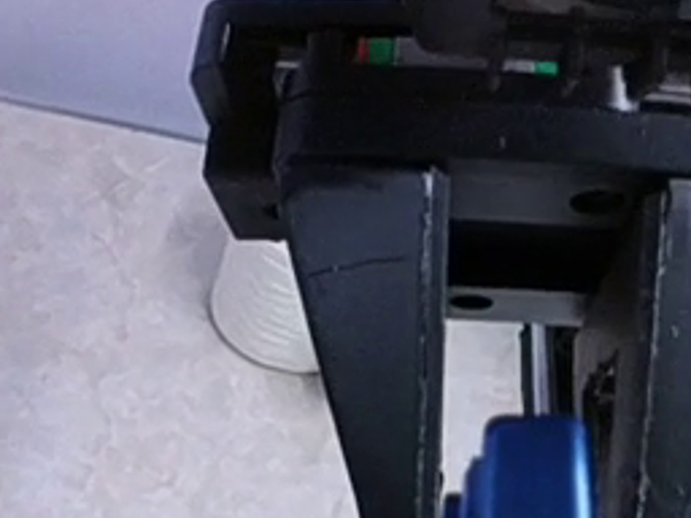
[request] What is the true 3D distance from point (x=465, y=335) to point (x=673, y=435)?
(A) 238 cm (B) 110 cm (C) 50 cm (D) 519 cm
[reply] C
[request] What is the true 3D distance from point (x=109, y=414) to point (x=144, y=454)?
(A) 3 cm (B) 5 cm (C) 7 cm
[reply] A
[request] What is the true 3D distance from point (x=71, y=408) to point (x=290, y=381)?
(A) 7 cm (B) 13 cm
[reply] B
[request] Checking: how far is point (x=630, y=311) from my camera right now?
(A) 3 cm (B) 6 cm (C) 12 cm
[reply] C
[request] From the camera, how far is point (x=109, y=414)?
(A) 101 cm (B) 51 cm (C) 26 cm
[reply] B
[request] Point (x=144, y=454) and point (x=465, y=335): which one is nearer to the camera?
(A) point (x=144, y=454) (B) point (x=465, y=335)
[reply] A
[request] Figure out whether point (x=673, y=435) or point (x=71, y=408) is nearer the camera.
(A) point (x=71, y=408) (B) point (x=673, y=435)
[reply] B
